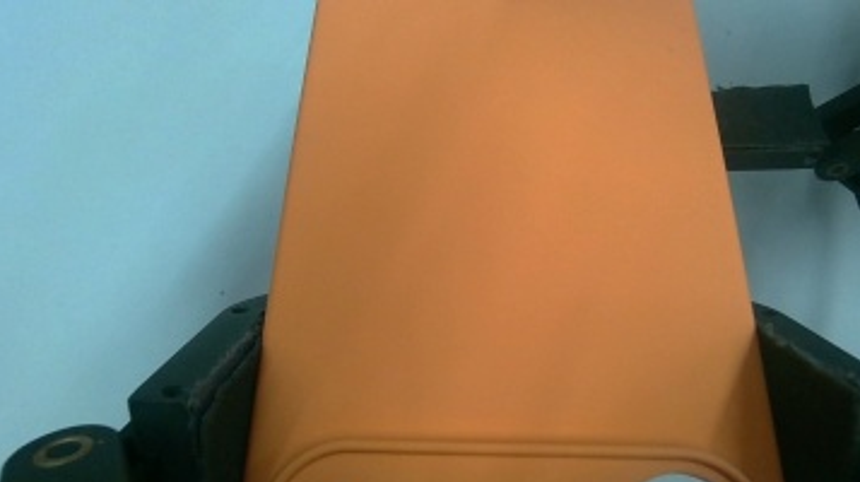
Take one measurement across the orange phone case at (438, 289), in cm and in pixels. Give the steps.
True span ≈ 6.9 cm
Opposite edges: (273, 289), (745, 289)
Span in the image = 745 - 273 = 472 px
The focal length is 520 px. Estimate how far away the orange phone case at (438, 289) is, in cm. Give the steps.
Depth = focal length · true span / span in the image = 520 · 6.9 / 472 = 7.6 cm
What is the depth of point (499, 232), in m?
0.079
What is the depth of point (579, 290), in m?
0.076
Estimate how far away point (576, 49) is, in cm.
8.8
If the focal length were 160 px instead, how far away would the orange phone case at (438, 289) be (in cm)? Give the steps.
Depth = focal length · true span / span in the image = 160 · 6.9 / 472 = 2.3 cm
